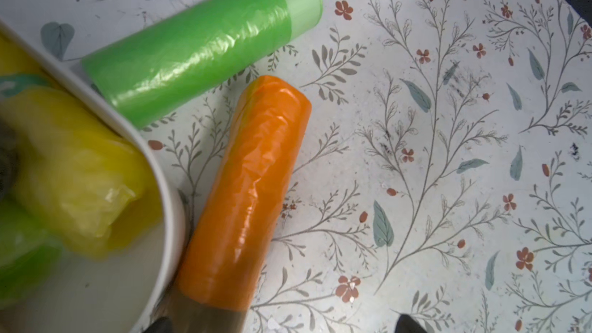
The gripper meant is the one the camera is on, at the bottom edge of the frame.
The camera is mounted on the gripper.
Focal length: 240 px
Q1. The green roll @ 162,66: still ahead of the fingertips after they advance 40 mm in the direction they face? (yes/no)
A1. Yes.

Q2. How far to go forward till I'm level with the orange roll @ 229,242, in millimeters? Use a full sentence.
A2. Projected onto the approach axis, the distance from the fingertips to the orange roll @ 229,242 comes to 34 mm.

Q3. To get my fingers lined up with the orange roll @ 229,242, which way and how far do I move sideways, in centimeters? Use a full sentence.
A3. Taken left-right from the claw, the orange roll @ 229,242 is located 2.5 cm to the left.

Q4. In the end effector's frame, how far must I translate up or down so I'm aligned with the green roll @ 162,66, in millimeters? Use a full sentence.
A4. In the tool frame, the vertical correction needed to align with the green roll @ 162,66 is 85 mm up.

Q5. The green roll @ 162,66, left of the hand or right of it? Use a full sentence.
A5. Compared with the jaws, the green roll @ 162,66 is off to the left.

